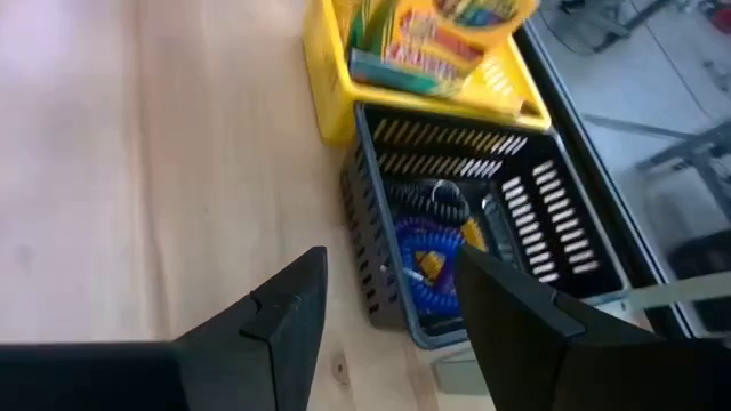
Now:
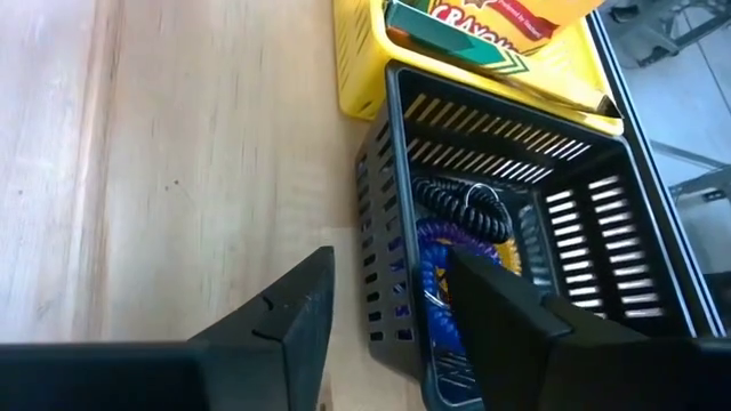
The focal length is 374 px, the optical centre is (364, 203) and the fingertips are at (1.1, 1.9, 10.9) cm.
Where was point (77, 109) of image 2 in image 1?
[125, 165]
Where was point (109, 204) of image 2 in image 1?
[158, 236]
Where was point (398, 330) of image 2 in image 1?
[389, 297]
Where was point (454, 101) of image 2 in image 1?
[409, 119]
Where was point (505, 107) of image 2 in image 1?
[449, 121]
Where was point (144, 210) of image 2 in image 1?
[186, 235]
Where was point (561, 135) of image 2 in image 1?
[500, 135]
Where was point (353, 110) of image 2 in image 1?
[334, 135]
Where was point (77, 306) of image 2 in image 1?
[148, 308]
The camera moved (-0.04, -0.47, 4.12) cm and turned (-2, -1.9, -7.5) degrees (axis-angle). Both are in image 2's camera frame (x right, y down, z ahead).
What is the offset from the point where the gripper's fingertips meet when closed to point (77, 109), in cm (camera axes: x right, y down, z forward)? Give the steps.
Match in image 1: (125, 165)
Lens distortion: small
With the camera's turn undone = (125, 165) rotated by (2, 1.9, 7.5) degrees = (149, 123)
Shift in x = 149 - 77 = 72 px
Pixels from centre = 149 - 364 = -215 px
Depth = (focal length × move right - pixels from centre × move ahead) / shift = (374 × (-0.04) - (-215) × 4.12) / 72 = (-14.96 - (-885.8)) / 72 = 870.84 / 72 = 12.1 cm
Right of the camera ≈ -9.5 cm
Down from the camera ≈ -3.1 cm
From the fingertips = (right, down, depth) - fingertips = (-9.5, -3.1, 12.1) - (1.1, 1.9, 10.9) = (-10.6, -5.0, 1.2) cm
If I closed now, would that point be between the fingertips? no
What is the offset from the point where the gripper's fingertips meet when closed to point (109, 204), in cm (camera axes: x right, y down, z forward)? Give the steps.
Match in image 1: (158, 236)
Lens distortion: small
With the camera's turn undone = (158, 236) rotated by (2, 1.9, 7.5) degrees = (172, 197)
Shift in x = 172 - 109 = 63 px
Pixels from centre = 172 - 364 = -192 px
Depth = (focal length × move right - pixels from centre × move ahead) / shift = (374 × (-0.04) - (-192) × 4.12) / 63 = (-14.96 - (-791.04)) / 63 = 776.08 / 63 = 12.3 cm
Right of the camera = (x - centre x) × depth / focal length = (109 - 364) × 12.3 / 374 = -8.4 cm
Down from the camera = (y - centre y) × depth / focal length = (204 - 203) × 12.3 / 374 = 0.0 cm
From the fingertips = (right, down, depth) - fingertips = (-8.4, 0.0, 12.3) - (1.1, 1.9, 10.9) = (-9.5, -1.9, 1.4) cm
If I closed now, would that point be between the fingertips? no
